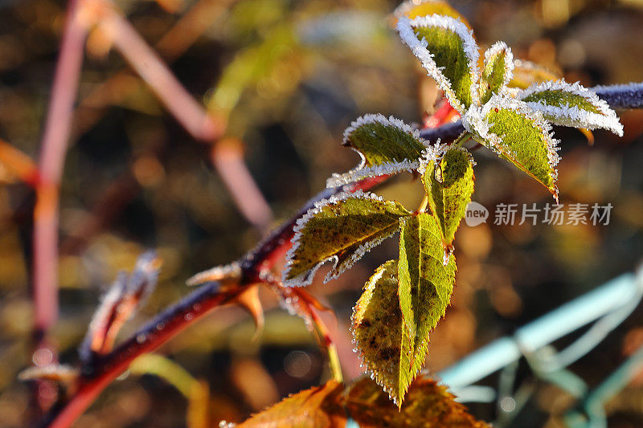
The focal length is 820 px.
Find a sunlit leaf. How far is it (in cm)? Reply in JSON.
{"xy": [423, 280], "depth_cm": 14.5}
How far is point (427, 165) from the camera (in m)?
0.146
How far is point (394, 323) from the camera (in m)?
0.151
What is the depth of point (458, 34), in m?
0.161
